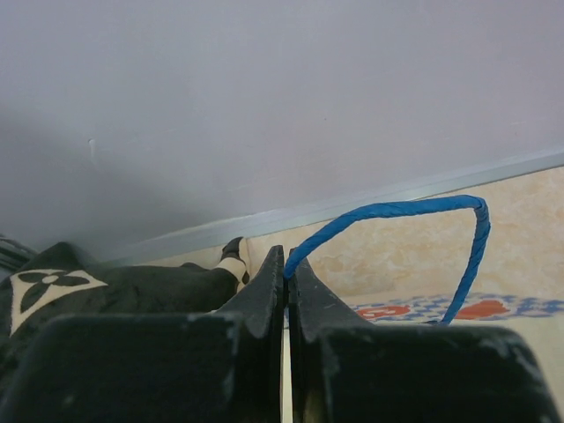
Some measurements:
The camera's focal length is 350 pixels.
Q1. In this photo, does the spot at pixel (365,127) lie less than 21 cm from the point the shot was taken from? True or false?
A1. false

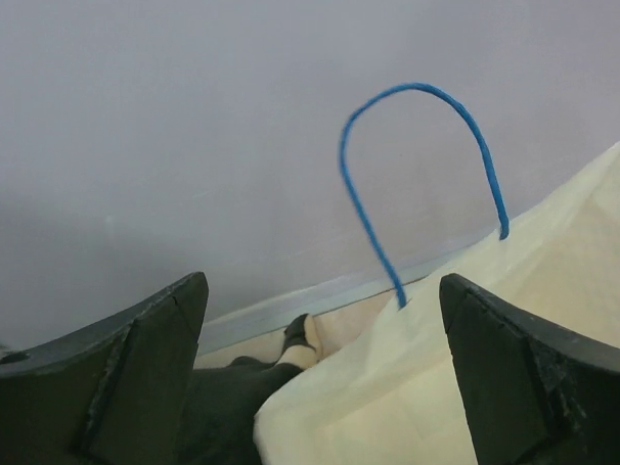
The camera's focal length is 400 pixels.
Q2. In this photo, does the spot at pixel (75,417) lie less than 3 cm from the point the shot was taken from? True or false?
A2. false

